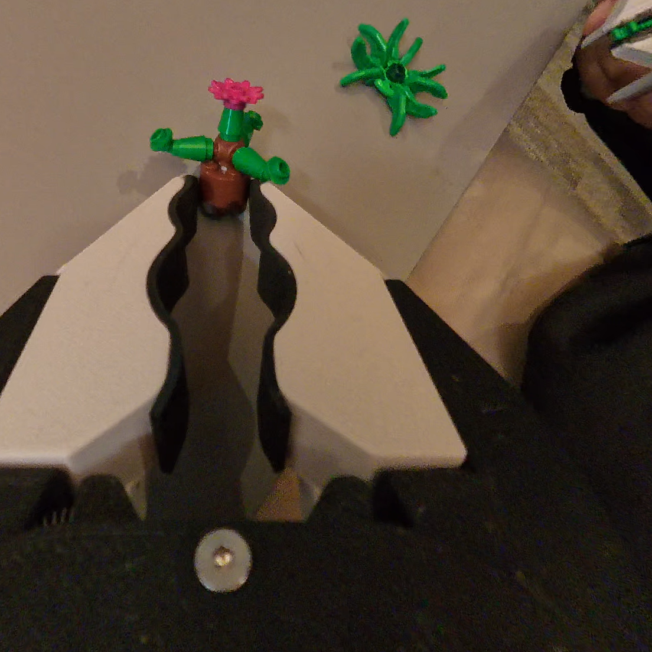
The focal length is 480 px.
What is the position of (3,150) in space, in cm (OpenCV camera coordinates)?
(-9.0, -4.8, 11.2)

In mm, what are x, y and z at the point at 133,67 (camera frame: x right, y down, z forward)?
(-62, -83, 133)

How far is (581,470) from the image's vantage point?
205mm

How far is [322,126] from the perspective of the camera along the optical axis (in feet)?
0.565

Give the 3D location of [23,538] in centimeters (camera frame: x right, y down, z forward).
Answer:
(-3.3, 2.3, 5.1)

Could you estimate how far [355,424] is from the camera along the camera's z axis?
0.243 ft

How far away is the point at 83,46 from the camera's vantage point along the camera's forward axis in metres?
0.124

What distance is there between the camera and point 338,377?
0.263ft

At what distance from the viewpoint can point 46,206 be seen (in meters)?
0.118

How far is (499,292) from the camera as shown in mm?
284

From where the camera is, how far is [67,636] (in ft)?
0.154

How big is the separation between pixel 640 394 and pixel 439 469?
16.5 centimetres

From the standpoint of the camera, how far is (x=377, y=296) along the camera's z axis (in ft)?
0.315
